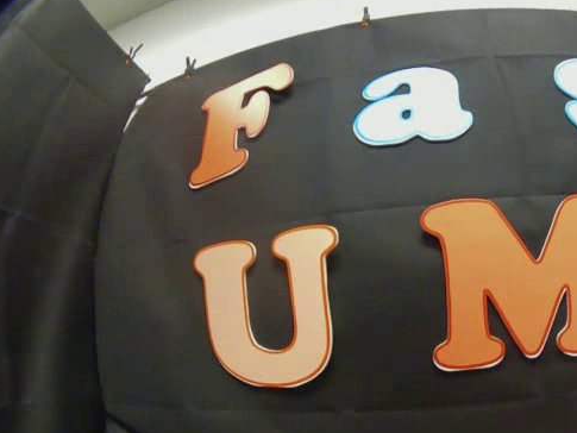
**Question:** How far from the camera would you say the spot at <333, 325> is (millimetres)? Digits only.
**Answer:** 667

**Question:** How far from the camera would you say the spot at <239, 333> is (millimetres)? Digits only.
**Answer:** 745

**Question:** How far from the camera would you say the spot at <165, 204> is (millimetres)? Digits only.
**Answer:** 943

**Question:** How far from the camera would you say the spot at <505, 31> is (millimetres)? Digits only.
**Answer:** 757

